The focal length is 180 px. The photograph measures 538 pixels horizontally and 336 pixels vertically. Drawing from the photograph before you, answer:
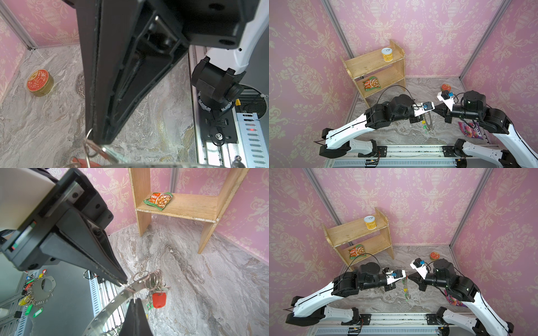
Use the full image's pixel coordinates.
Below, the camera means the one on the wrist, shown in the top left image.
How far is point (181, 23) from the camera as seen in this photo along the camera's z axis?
4.31 inches

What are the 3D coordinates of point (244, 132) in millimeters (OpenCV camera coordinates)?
(239, 102, 484)

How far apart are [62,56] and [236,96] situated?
61.1 centimetres

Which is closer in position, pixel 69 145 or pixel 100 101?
pixel 100 101

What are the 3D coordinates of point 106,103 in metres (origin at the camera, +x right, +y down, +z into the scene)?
(-0.016, 0.010, 0.096)

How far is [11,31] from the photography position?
2.412 ft

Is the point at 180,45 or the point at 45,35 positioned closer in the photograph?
the point at 180,45

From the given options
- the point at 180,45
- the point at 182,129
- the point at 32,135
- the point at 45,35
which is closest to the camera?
the point at 180,45

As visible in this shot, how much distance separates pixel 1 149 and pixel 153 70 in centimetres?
66.9

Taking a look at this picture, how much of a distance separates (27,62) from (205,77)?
0.723m

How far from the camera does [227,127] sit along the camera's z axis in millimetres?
485

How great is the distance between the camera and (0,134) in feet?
1.892

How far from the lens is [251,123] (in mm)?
493

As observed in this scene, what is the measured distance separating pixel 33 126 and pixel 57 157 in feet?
0.511

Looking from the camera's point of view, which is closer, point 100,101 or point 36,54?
point 100,101

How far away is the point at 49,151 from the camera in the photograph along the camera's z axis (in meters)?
0.519

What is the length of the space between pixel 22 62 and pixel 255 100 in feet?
2.781

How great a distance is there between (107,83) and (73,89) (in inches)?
22.69

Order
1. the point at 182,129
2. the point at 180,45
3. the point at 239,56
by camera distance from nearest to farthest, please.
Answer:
1. the point at 180,45
2. the point at 239,56
3. the point at 182,129

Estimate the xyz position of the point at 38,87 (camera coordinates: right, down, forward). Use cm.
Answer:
(-35.6, 1.4, 61.1)

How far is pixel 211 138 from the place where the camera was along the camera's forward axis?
47.8 cm

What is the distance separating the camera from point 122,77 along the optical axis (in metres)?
0.095

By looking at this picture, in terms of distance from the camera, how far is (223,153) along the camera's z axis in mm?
466
